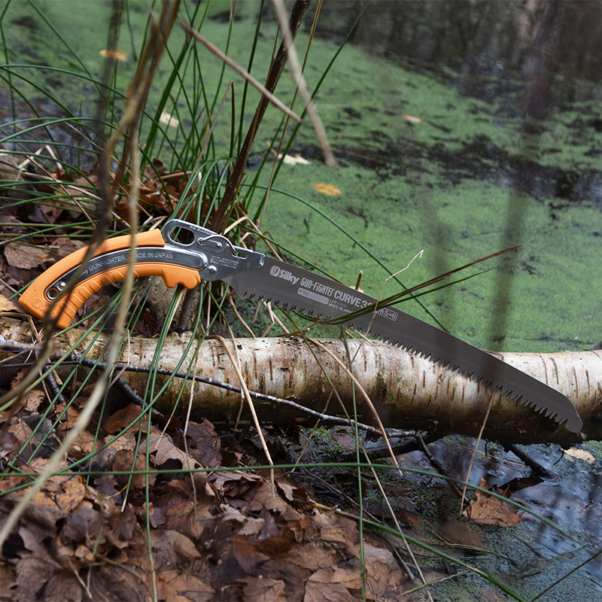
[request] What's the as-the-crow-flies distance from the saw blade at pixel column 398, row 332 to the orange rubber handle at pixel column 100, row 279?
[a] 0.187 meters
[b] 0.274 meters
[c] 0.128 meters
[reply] b
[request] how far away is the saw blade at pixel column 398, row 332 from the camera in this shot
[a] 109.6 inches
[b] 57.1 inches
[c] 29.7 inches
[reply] c
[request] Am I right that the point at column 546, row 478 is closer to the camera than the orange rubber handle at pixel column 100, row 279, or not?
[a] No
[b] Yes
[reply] a
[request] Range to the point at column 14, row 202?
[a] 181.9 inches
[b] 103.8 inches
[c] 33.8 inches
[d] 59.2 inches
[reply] c
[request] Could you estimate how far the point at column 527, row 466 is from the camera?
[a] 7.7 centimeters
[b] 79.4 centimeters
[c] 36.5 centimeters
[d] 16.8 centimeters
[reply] b
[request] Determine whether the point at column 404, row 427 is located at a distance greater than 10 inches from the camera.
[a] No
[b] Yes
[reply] b
